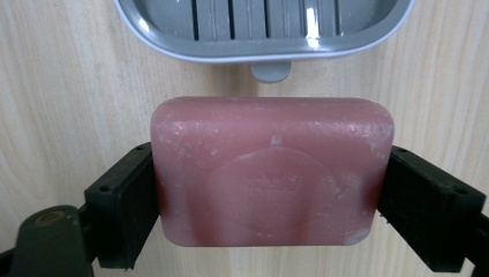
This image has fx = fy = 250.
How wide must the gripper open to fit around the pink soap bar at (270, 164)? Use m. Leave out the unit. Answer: 0.046
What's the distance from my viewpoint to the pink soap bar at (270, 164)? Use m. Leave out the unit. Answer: 0.071
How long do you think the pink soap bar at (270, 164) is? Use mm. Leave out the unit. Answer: 69
